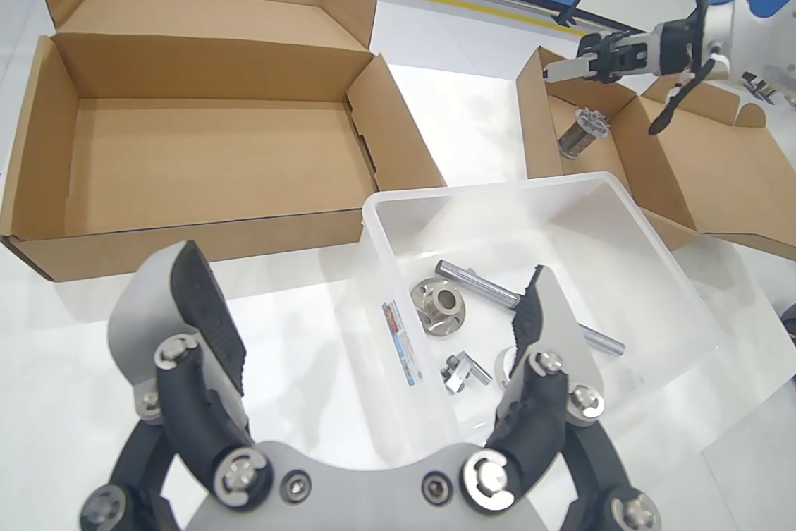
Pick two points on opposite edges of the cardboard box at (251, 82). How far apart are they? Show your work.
Real size ≈ 33.2 cm
Opposite edges: (21, 114), (385, 65)
Size in the image = sqrt((385 - 21)^2 + (114 - 65)^2) = 367 px
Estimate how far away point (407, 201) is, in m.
0.259
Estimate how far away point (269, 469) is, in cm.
6.2
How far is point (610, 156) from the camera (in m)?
0.544
